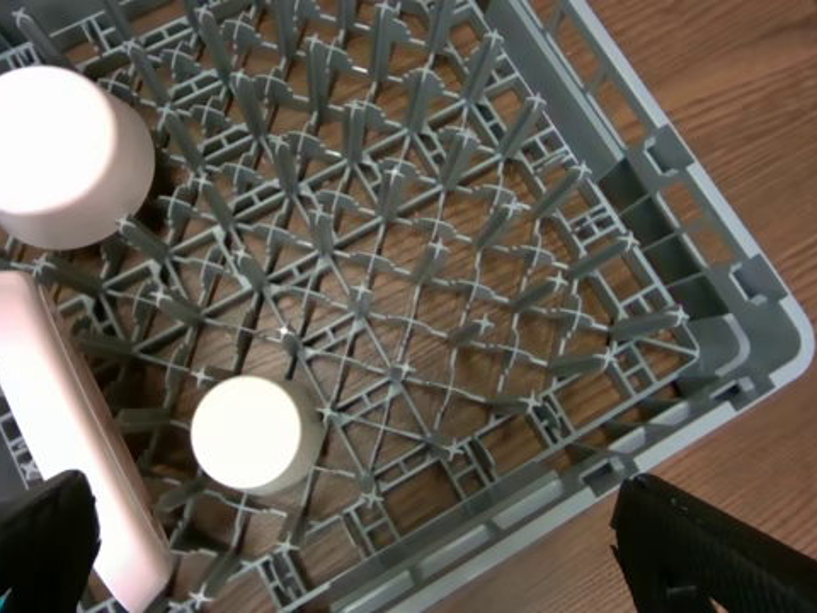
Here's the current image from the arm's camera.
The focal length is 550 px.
Along the gripper's pointing direction, the grey dish rack at pixel [586, 315] lies ahead of the fingertips by 279 millimetres.
The side-to-side move that centers the gripper on the grey dish rack at pixel [586, 315] is 160 millimetres right.
